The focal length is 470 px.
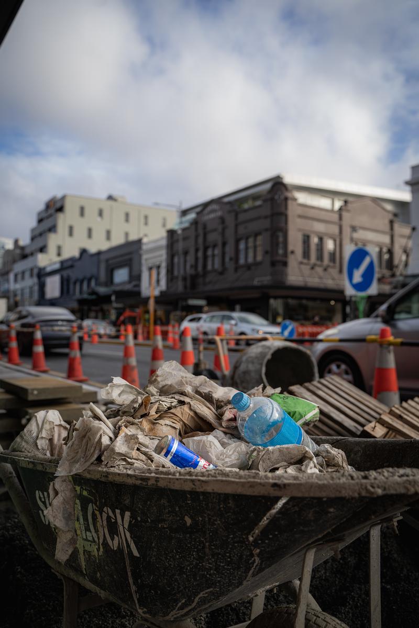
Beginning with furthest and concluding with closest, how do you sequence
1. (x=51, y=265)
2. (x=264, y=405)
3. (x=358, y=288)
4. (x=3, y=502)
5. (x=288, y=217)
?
(x=51, y=265) → (x=288, y=217) → (x=358, y=288) → (x=3, y=502) → (x=264, y=405)

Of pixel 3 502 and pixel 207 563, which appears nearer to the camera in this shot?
pixel 207 563

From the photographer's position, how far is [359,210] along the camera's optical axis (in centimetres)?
3716

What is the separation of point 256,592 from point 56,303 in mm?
67186

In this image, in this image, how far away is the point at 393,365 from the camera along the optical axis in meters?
5.02

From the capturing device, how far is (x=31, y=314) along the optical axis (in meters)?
15.4

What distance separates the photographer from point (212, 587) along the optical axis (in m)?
1.47

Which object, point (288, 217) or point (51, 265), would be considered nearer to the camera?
point (288, 217)

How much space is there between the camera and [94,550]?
1.68 metres

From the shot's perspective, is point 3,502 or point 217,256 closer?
point 3,502

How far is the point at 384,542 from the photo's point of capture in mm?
3170

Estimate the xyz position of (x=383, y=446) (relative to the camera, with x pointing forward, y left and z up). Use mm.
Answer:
(2066, -765, -585)

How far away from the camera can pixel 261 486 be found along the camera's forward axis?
4.09 ft

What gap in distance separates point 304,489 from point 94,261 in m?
57.1

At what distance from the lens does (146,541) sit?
151cm

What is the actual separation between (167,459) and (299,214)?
110ft

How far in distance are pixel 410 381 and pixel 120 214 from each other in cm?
6991

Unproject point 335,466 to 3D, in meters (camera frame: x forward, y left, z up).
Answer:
(1.80, -0.49, -0.59)

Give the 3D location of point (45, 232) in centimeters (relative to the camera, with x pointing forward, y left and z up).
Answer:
(7950, 2784, 1390)

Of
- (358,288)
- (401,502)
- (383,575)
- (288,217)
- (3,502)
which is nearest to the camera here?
(401,502)

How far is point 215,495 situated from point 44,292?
7471 centimetres

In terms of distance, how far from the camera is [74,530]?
1.76 m

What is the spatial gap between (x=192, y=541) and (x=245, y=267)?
34222 millimetres
